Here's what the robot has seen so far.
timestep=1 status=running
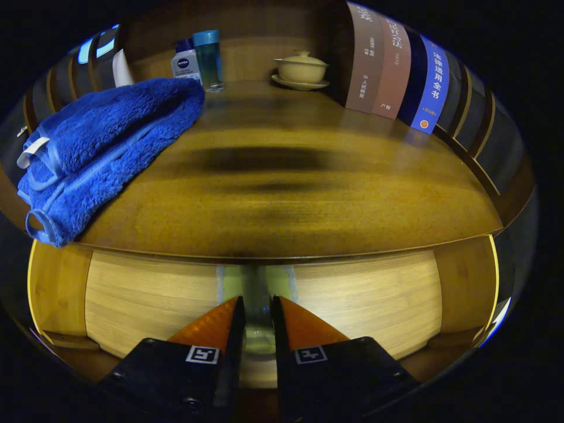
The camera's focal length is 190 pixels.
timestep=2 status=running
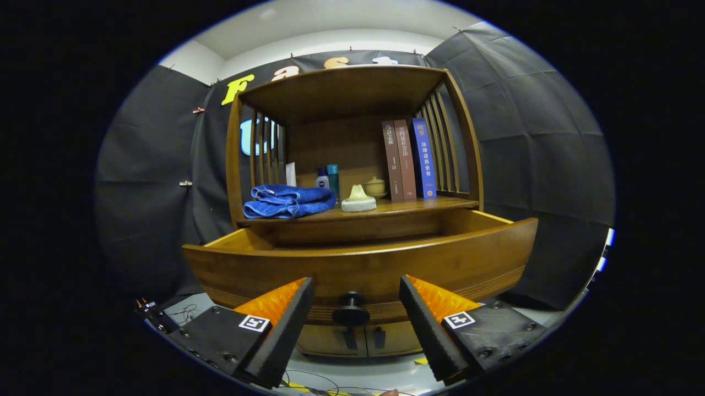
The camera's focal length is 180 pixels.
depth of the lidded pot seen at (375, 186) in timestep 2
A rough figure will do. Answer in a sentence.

Measured from the camera, the lidded pot seen at (375, 186) in timestep 2 is 0.57 meters away.

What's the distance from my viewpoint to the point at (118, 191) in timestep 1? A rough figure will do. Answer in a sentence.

Seen from the camera, the point at (118, 191) in timestep 1 lies at a depth of 0.09 meters.

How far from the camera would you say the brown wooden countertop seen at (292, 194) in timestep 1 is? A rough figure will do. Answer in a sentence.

Relative to the camera, the brown wooden countertop seen at (292, 194) in timestep 1 sits at a depth of 0.10 meters.

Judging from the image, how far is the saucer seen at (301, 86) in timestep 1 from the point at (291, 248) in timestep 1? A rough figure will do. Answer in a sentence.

The 3D distance between the saucer seen at (301, 86) in timestep 1 and the point at (291, 248) in timestep 1 comes to 0.26 meters.

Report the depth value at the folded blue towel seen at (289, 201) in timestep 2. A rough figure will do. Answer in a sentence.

Seen from the camera, the folded blue towel seen at (289, 201) in timestep 2 lies at a depth of 0.36 meters.

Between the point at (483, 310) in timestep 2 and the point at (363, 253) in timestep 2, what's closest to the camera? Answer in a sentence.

Weighing the point at (483, 310) in timestep 2 against the point at (363, 253) in timestep 2 for camera distance, the nearer is the point at (483, 310) in timestep 2.

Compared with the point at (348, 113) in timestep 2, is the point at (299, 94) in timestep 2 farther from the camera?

No

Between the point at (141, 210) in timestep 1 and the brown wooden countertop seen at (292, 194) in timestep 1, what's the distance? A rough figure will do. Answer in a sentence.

The estimated distance from the brown wooden countertop seen at (292, 194) in timestep 1 to the point at (141, 210) in timestep 1 is 0.09 meters.

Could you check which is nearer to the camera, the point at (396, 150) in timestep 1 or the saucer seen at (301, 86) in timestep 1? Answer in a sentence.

The nearer to the camera, of the point at (396, 150) in timestep 1 and the saucer seen at (301, 86) in timestep 1, is the point at (396, 150) in timestep 1.

